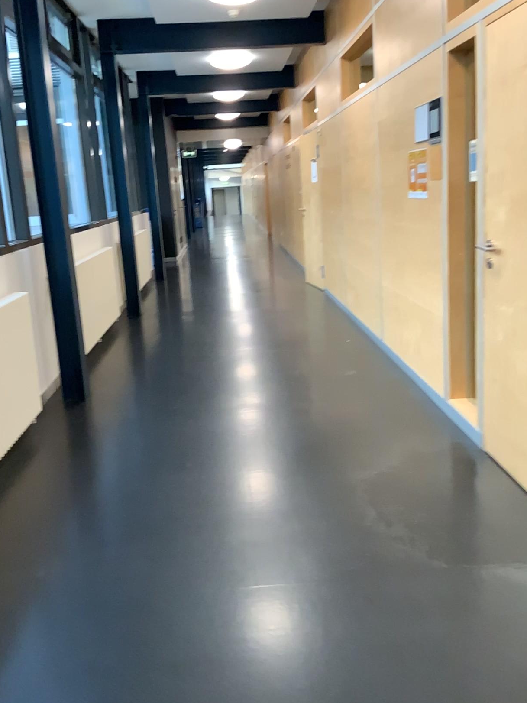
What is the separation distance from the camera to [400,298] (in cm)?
460

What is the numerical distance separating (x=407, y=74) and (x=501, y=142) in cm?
146

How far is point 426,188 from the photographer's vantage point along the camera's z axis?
411 cm

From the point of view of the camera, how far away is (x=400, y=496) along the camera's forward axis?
3.08 meters

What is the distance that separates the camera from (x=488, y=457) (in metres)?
3.41

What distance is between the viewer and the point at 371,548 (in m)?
2.67

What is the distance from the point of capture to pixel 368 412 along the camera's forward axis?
4162 millimetres

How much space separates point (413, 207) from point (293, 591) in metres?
2.67

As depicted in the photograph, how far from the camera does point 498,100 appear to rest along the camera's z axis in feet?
9.35

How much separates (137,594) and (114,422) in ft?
6.24

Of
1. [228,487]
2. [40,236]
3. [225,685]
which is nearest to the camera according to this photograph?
[225,685]

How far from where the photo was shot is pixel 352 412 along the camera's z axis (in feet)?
13.7

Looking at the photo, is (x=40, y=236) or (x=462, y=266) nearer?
(x=462, y=266)

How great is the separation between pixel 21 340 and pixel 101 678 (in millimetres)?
2385

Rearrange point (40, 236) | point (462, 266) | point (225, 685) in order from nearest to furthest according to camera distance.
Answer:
point (225, 685) → point (462, 266) → point (40, 236)

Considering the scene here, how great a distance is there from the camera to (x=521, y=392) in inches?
118

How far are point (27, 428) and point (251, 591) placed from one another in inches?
88.3

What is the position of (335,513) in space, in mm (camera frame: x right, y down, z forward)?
(307, 683, 2964)

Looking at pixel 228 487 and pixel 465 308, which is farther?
pixel 465 308

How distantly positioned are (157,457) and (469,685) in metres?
2.10

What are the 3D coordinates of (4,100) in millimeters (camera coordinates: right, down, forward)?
(-1605, -1557, 4203)

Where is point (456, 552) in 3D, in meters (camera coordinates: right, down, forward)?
(0.72, 0.74, 2.61)

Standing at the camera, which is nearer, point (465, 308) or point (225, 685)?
point (225, 685)
